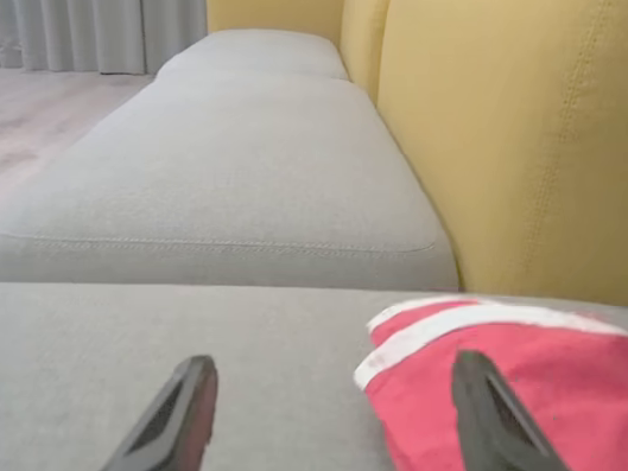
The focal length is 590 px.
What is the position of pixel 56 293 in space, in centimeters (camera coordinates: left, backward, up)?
(19.4, -44.3, -4.4)

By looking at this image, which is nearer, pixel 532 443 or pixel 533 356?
pixel 532 443

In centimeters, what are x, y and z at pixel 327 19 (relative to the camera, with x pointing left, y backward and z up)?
(-6.0, -281.7, 96.4)

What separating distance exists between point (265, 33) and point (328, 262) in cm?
210.0

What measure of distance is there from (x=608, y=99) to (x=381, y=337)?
36.4 centimetres

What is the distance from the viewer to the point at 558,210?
1.921 feet

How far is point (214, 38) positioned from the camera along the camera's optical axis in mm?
2385

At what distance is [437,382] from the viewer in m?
0.271

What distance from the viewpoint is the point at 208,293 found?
459 millimetres

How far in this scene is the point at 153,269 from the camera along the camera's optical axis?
644 millimetres

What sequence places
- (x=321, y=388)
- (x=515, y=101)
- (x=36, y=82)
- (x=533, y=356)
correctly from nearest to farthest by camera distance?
(x=533, y=356) → (x=321, y=388) → (x=515, y=101) → (x=36, y=82)

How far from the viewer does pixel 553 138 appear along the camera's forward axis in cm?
57.2

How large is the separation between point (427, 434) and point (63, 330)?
0.842ft

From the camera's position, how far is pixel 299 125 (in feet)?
3.380

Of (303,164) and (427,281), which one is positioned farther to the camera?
(303,164)

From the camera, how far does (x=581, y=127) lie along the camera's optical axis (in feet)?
1.816

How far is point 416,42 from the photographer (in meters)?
1.174

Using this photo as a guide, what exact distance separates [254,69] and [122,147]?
861mm

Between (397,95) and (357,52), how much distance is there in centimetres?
69.3

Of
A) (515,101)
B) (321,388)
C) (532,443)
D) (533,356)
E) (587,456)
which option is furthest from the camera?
(515,101)

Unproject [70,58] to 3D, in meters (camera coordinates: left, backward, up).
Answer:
(1.480, -3.773, 1.062)

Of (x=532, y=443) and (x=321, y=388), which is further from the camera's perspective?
(x=321, y=388)

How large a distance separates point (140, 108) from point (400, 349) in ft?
3.174
